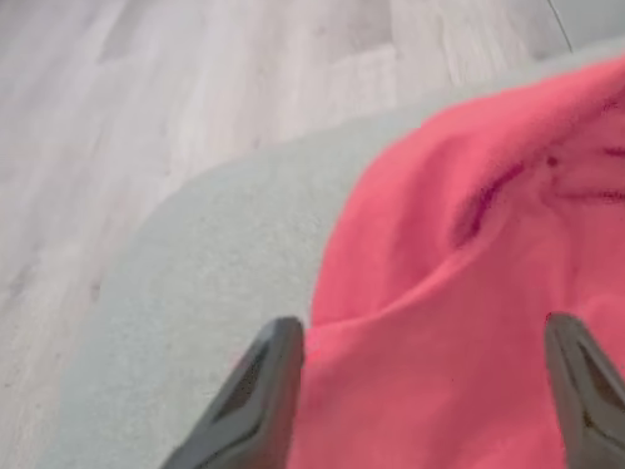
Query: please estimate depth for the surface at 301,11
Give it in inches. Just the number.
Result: 54.1
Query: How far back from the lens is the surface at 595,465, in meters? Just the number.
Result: 0.073
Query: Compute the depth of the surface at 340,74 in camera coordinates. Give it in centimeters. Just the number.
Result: 114.1
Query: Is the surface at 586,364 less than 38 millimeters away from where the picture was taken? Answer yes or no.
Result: No
